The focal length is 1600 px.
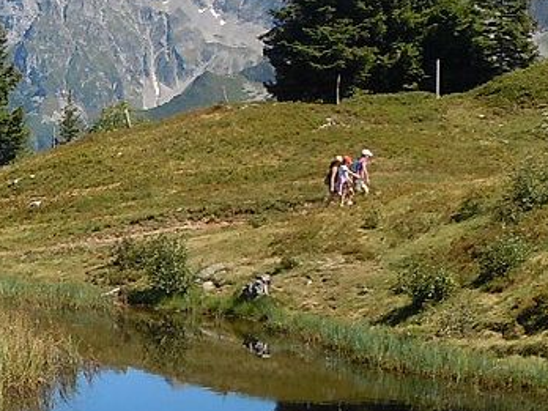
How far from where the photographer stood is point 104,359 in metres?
29.1

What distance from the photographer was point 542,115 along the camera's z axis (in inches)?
2990

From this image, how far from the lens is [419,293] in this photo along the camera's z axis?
3384 cm

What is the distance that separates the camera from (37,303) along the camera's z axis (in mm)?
38090

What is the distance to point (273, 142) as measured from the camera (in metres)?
69.8

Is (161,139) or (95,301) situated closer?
(95,301)

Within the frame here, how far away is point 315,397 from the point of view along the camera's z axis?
2431cm

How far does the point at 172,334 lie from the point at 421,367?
8172 millimetres

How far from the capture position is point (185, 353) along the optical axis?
1199 inches

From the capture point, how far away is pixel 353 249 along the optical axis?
134 feet

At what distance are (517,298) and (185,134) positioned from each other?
43.3 metres

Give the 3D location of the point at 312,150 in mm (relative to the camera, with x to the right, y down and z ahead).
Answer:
(1725, -2334, 67871)

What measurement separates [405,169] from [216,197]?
8582 millimetres

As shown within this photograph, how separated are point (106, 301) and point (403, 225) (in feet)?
27.1

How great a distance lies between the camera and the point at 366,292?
119ft

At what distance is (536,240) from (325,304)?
5127 millimetres

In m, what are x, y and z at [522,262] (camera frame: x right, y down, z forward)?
(5.44, 1.24, 34.60)

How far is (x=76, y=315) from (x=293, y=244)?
812 cm

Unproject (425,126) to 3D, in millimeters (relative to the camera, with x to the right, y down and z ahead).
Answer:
(7099, -3632, 73524)
